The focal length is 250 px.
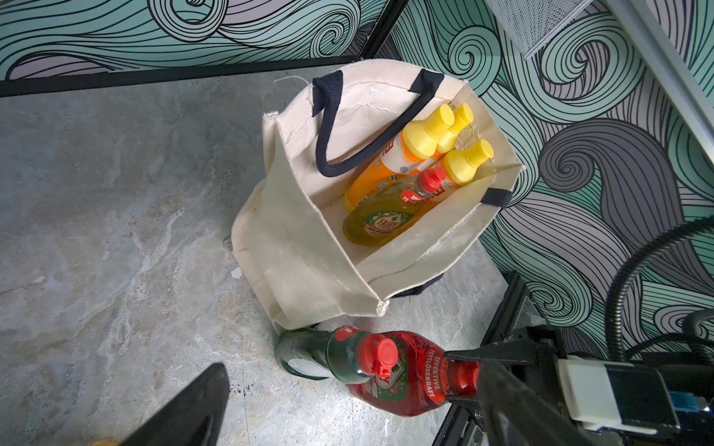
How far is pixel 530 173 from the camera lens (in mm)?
608

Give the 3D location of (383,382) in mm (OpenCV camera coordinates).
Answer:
(38, 173, 299)

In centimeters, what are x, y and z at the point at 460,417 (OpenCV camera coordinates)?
(19.9, 32.5, 45.6)

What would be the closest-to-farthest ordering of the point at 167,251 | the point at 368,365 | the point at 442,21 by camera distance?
the point at 368,365 → the point at 167,251 → the point at 442,21

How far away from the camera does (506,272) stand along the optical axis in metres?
0.745

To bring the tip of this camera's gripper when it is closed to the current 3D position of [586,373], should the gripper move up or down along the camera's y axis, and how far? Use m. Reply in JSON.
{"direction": "down", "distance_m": 0.050}

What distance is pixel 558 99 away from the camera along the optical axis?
20.52 inches

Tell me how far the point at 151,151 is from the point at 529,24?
65.4 centimetres

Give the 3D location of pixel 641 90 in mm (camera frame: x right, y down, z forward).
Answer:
(517, -230, 447)

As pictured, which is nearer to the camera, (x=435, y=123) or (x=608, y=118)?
(x=435, y=123)

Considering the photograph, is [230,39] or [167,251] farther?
[230,39]

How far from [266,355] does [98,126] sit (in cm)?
36.7

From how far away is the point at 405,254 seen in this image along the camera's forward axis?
24.8cm

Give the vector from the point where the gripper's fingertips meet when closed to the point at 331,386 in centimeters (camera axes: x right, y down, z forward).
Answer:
(-3.1, 16.9, 27.2)

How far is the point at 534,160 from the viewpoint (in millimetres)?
590

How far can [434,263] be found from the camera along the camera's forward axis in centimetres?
23.2

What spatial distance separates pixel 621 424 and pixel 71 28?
65.5cm

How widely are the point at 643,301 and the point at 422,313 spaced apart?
525 mm

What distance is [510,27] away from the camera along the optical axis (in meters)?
0.457

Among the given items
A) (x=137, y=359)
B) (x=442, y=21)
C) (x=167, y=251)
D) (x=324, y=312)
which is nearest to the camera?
(x=324, y=312)

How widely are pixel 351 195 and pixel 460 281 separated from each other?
339 mm

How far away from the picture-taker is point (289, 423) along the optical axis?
0.327m

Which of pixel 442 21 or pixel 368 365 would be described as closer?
pixel 368 365

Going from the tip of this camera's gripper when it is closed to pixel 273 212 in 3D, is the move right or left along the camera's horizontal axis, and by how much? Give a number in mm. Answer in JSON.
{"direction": "left", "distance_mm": 68}

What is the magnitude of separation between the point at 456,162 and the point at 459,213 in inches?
3.65

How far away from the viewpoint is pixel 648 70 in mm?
433

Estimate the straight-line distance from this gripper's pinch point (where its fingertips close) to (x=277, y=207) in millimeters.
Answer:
141
